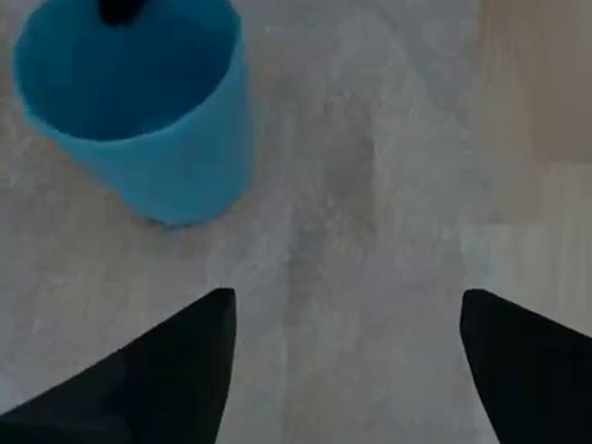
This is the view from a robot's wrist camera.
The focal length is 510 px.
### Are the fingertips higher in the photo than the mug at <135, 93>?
No.

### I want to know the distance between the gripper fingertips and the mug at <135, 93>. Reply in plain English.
The fingertips are 0.191 m from the mug at <135, 93>.

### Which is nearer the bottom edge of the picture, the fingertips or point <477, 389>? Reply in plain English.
Point <477, 389> is closer to the bottom edge than the fingertips.

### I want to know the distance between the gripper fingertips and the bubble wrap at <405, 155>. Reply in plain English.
The fingertips are 0.178 m from the bubble wrap at <405, 155>.

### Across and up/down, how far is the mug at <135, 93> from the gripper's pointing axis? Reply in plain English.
To line the gripper up with the mug at <135, 93> in its own frame, it should move 0.094 m left and 0.030 m up.

